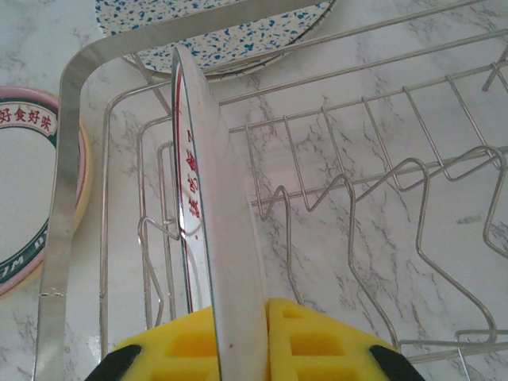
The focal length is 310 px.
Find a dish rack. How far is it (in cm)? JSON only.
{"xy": [487, 155], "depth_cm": 22.4}
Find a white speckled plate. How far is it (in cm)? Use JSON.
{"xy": [216, 48], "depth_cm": 28.0}
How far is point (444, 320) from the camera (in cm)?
19.6
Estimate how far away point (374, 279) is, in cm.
21.1
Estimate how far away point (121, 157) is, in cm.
27.8
